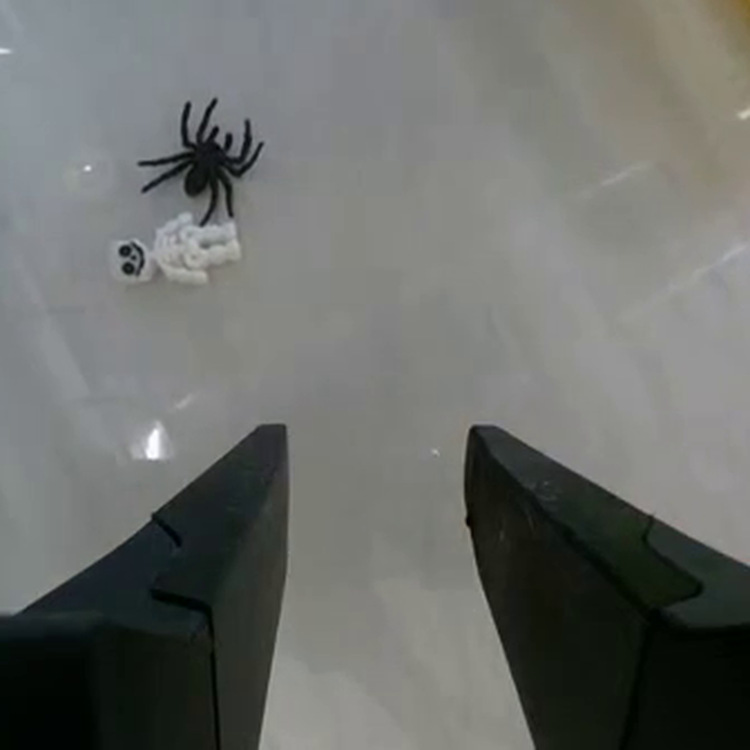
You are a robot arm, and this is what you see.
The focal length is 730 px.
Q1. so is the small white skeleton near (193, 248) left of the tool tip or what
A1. Yes.

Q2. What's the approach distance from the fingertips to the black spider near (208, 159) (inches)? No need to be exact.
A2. Looks like 4in.

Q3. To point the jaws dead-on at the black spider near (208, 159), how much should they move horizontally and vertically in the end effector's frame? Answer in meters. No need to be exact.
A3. Go 0.04m to the left and 0.03m up.

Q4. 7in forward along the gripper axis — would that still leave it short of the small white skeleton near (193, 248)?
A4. No.

